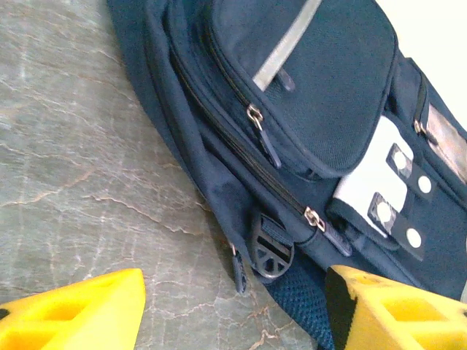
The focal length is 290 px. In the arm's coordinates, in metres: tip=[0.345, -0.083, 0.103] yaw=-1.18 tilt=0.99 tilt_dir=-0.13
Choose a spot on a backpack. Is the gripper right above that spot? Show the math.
Backpack: at (319, 145)
Going straight down, the gripper lands at: (138, 283)
Offset right in the image ≈ 0.090 m
Offset up in the image ≈ 0.085 m
Image right, in the arm's axes = (cos(yaw), sin(yaw)) = (cos(-1.18), sin(-1.18)) = (0.381, -0.925)
Image up, in the arm's axes = (-sin(yaw), cos(yaw)) = (0.925, 0.381)
Move = offset right × image right + offset up × image up = 0.090 × (0.381, -0.925) + 0.085 × (0.925, 0.381) = (0.113, -0.051) m
New position = tip + move = (0.345, -0.083) + (0.113, -0.051) = (0.458, -0.134) m
Length of the move = √(0.113² + (-0.051)²) = 0.124 m
Lined up (within 0.02 m)? 0.124 ≥ 0.02, so no
